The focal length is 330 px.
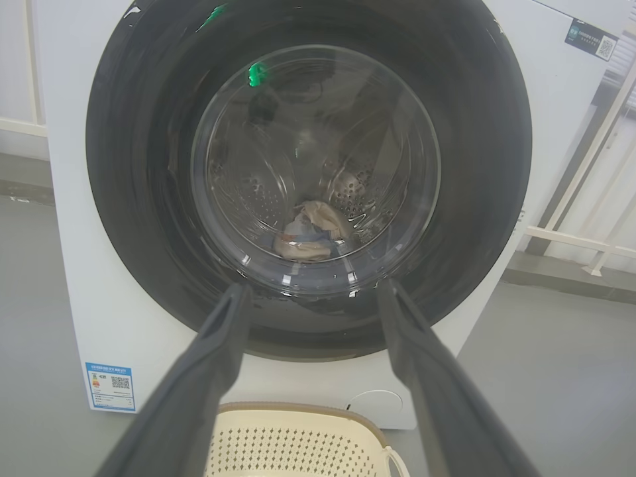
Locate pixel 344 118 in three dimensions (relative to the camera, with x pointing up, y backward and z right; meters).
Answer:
(0.139, -0.373, 0.031)

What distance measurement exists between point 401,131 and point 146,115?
26.3cm

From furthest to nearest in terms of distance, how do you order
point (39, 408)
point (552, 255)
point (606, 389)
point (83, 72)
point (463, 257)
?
point (552, 255)
point (606, 389)
point (39, 408)
point (463, 257)
point (83, 72)

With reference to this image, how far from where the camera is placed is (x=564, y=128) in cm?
35.3

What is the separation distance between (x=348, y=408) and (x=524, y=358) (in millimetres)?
610

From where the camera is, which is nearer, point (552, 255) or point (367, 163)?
point (367, 163)

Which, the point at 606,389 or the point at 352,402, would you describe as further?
the point at 606,389

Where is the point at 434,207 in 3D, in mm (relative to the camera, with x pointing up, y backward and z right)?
(37, -382, 139)

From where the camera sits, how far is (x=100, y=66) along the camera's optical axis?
0.267 metres

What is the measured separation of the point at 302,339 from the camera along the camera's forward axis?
419mm

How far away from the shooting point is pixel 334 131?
1.265 ft

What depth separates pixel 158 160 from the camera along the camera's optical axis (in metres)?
0.331

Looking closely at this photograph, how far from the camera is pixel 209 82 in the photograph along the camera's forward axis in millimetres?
305

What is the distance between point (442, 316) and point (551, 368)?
68.2 centimetres

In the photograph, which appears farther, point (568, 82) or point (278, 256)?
point (278, 256)

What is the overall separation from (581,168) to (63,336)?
5.721 ft

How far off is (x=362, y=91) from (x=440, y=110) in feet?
0.277

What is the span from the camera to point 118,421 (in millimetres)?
520

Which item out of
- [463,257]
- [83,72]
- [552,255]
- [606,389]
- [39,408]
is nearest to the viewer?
[83,72]

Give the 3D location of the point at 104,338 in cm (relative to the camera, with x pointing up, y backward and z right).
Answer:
(-13.6, -43.9, -28.9)

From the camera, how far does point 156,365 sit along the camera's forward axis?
0.468 m

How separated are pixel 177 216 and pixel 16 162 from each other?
3.584 ft

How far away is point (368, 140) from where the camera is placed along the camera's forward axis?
1.271ft
